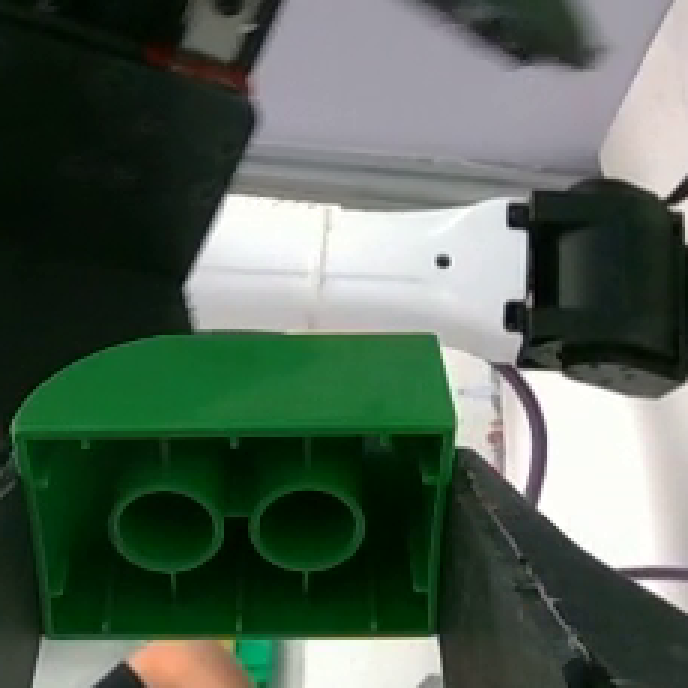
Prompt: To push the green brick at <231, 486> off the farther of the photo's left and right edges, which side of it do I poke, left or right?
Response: Left

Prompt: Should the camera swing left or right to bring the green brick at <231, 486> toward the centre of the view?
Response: Left

